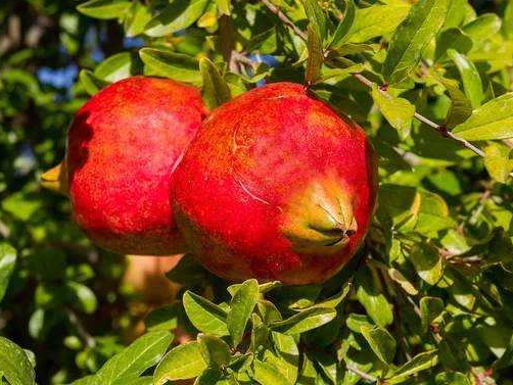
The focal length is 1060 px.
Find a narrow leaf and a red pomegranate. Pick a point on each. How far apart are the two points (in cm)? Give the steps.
Narrow leaf: pixel (241, 309), depth ≈ 44.8 cm
Red pomegranate: pixel (276, 187), depth ≈ 45.4 cm
Difference in the image plane ≈ 5.4 cm
Depth difference = 45.4 - 44.8 = 0.6 cm
Total distance = √(difference in the image plane² + depth difference²) = √(5.4² + 0.6²) = 5.4 cm
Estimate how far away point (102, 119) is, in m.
0.527
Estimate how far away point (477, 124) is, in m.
0.479
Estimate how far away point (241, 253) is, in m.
0.464
